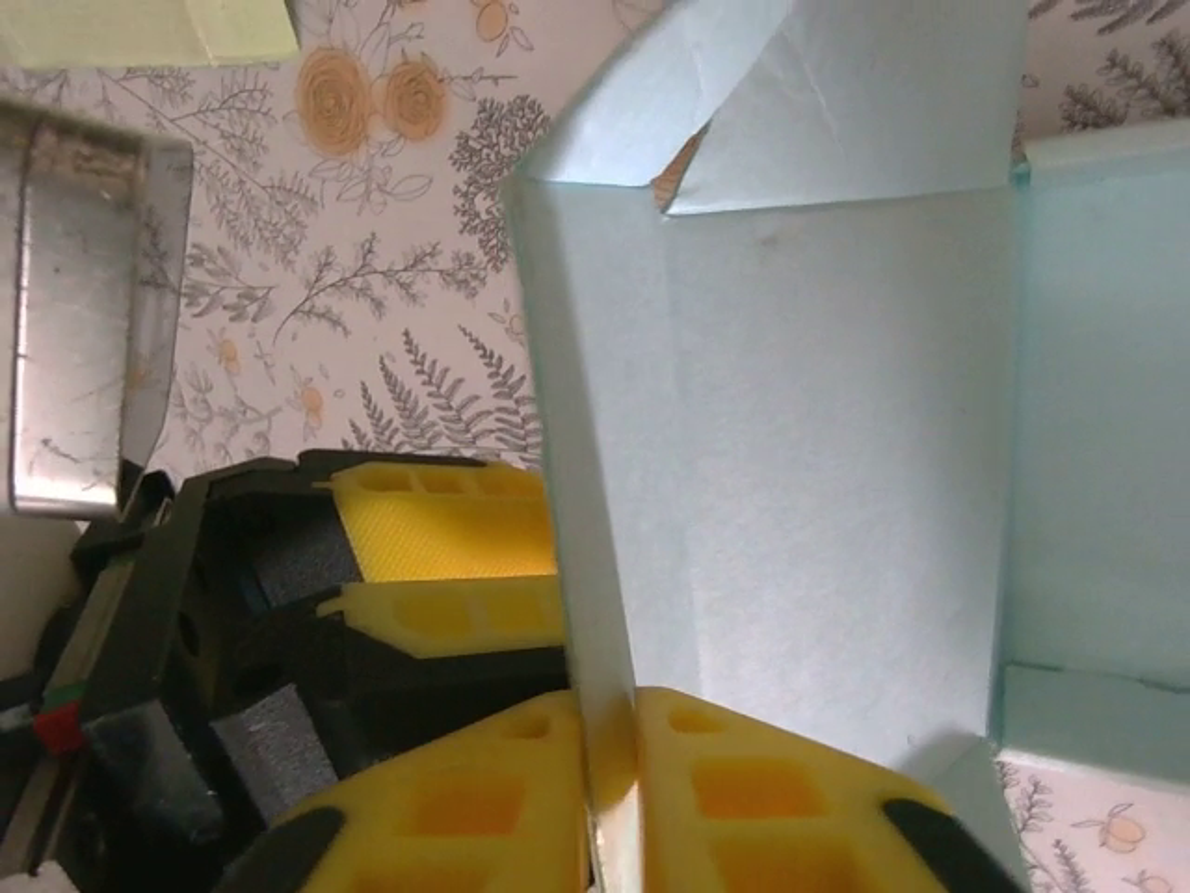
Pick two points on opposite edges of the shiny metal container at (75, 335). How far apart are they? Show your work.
True size ≈ 4.2 cm
Edge pixels: (96, 123), (96, 518)
Apparent size = 518 − 123 = 395 px
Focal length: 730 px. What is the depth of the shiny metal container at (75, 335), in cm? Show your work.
Distance = focal length × true size / apparent size = 730 × 4.2 / 395 = 7.8 cm
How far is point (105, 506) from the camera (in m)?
0.080
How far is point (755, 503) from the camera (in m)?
0.124
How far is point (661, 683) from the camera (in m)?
0.109
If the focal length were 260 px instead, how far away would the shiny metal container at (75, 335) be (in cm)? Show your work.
Distance = focal length × true size / apparent size = 260 × 4.2 / 395 = 2.8 cm
